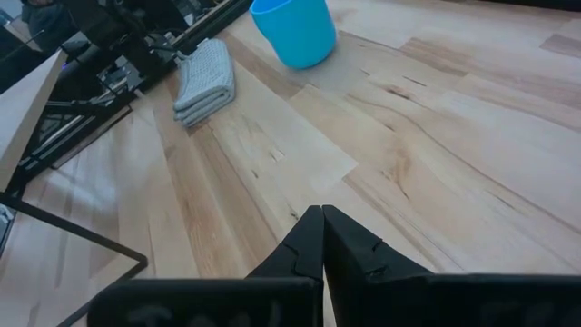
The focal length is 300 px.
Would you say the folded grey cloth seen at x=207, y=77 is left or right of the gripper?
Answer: Left.
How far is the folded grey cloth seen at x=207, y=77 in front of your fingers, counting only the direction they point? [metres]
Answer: 0.405 m.
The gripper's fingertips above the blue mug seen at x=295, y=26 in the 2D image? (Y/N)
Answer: N.
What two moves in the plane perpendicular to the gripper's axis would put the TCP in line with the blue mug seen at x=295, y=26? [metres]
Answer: Left by 0.006 m, up by 0.086 m.
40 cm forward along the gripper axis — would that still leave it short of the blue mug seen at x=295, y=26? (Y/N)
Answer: N.
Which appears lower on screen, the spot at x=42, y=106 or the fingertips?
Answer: The fingertips.
